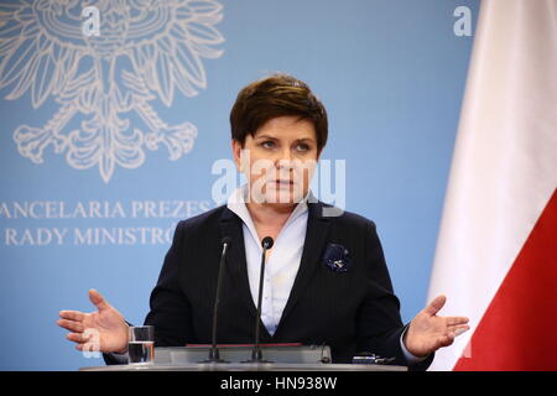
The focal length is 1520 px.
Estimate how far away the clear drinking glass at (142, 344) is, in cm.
458.8
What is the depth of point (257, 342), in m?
4.06
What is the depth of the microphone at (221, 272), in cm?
409.0
